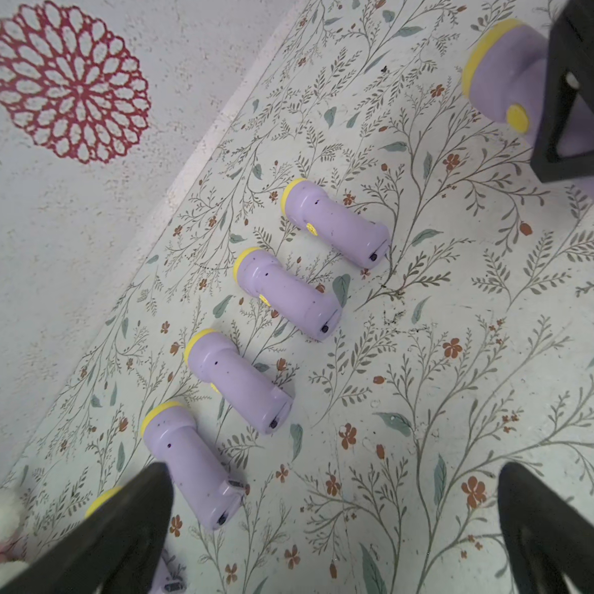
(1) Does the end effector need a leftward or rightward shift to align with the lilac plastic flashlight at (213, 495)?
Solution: left
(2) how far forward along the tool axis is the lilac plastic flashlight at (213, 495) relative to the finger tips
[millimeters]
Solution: 116
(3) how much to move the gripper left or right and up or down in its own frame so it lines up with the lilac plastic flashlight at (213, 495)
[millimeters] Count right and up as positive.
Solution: [-105, -184]
